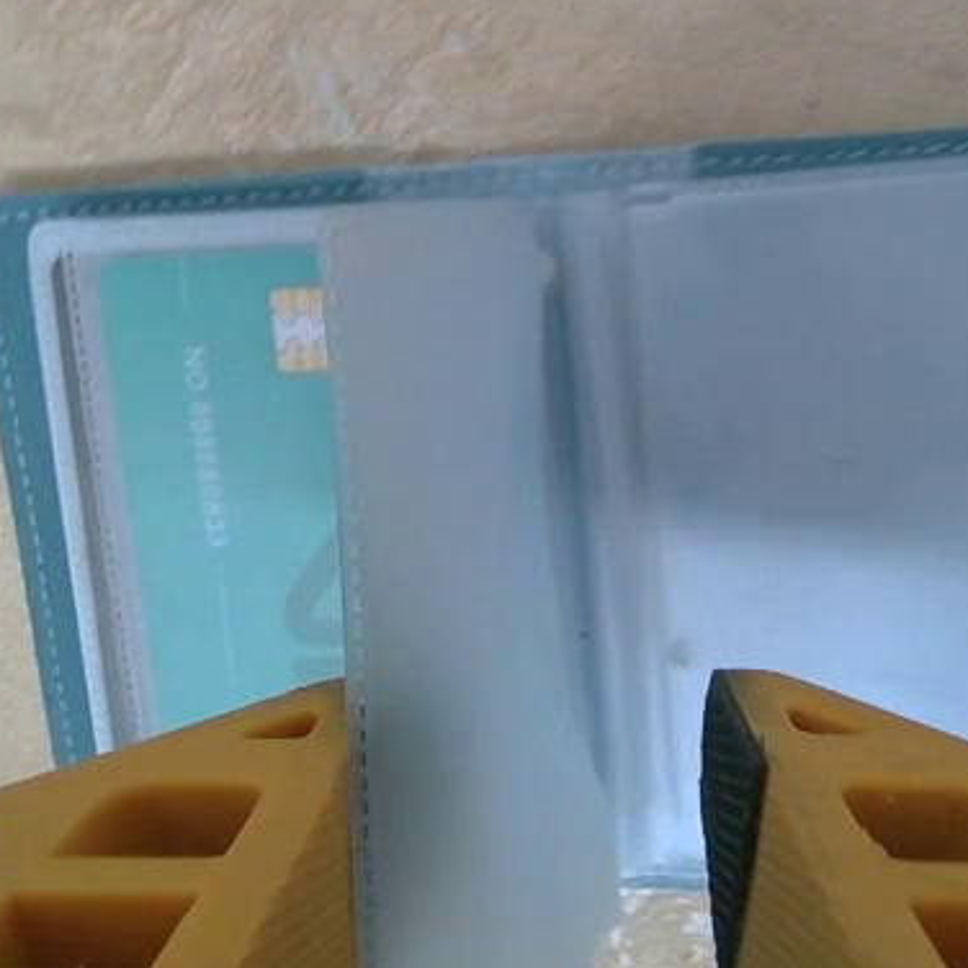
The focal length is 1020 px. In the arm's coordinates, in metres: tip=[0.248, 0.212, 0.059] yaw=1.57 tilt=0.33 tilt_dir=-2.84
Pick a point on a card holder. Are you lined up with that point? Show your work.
Card holder: pixel (863, 464)
Where the gripper would land: (588, 568)
Gap right in the picture ~ 0.035 m
Gap up in the picture ~ 0.014 m
Picture right, in the arm's axes = (cos(yaw), sin(yaw)) = (cos(1.57), sin(1.57)) = (0.001, 1.000)
Picture up, in the arm's axes = (-sin(yaw), cos(yaw)) = (-1.000, 0.001)
Move = gap right * picture right + gap up * picture up = 0.035 * (0.001, 1.000) + 0.014 * (-1.000, 0.001) = (-0.014, 0.035) m
Goal = tip + move = (0.248, 0.212) + (-0.014, 0.035) = (0.234, 0.247) m
Distance to move = sqrt((-0.014)**2 + 0.035**2) = 0.038 m
Lined up (within 0.02 m)? 0.038 >= 0.02, so no
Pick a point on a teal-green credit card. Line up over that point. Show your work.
Teal-green credit card: pixel (207, 490)
Where the gripper would land: (588, 568)
Gap right in the picture ~ -0.051 m
Gap up in the picture ~ 0.010 m
Picture right, in the arm's axes = (cos(yaw), sin(yaw)) = (cos(1.57), sin(1.57)) = (0.001, 1.000)
Picture up, in the arm's axes = (-sin(yaw), cos(yaw)) = (-1.000, 0.001)
Move = gap right * picture right + gap up * picture up = -0.051 * (0.001, 1.000) + 0.010 * (-1.000, 0.001) = (-0.010, -0.051) m
Goal = tip + move = (0.248, 0.212) + (-0.010, -0.051) = (0.238, 0.161) m
Distance to move = sqrt((-0.010)**2 + (-0.051)**2) = 0.052 m
Lined up before moving (within 0.02 m)? 0.052 >= 0.02, so no
